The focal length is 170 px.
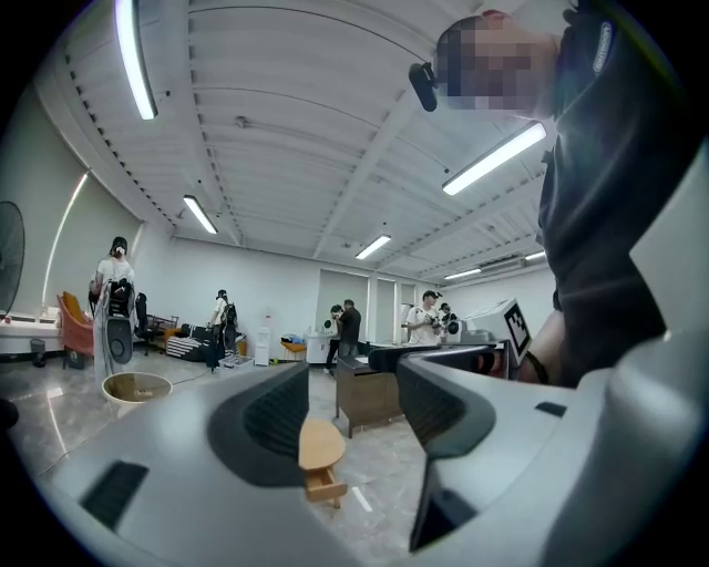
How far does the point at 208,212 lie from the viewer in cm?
242.0

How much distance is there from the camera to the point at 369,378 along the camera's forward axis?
1458 mm

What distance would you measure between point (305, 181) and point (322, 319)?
317.4cm

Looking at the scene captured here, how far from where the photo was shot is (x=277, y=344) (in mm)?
3540

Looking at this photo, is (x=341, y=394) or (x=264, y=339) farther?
(x=264, y=339)

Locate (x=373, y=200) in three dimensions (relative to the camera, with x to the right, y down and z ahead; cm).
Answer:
(26.0, -117.9, 228.9)

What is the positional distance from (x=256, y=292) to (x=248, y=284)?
11.13 inches

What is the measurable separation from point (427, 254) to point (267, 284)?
3.957 m

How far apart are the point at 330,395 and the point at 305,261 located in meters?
3.162

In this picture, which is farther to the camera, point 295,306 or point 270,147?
point 295,306

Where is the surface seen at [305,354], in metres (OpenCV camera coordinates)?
(-1.137, 1.640, 3.495)

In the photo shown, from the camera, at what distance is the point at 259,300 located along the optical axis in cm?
358.9

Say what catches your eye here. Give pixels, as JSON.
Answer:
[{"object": "pulled-out drawer", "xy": [327, 486]}, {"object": "table", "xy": [320, 444]}]

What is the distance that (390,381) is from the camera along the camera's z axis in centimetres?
155.0

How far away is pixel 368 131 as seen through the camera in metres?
1.268

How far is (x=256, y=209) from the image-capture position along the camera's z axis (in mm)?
2517

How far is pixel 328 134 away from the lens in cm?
131.3

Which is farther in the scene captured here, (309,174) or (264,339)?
(264,339)
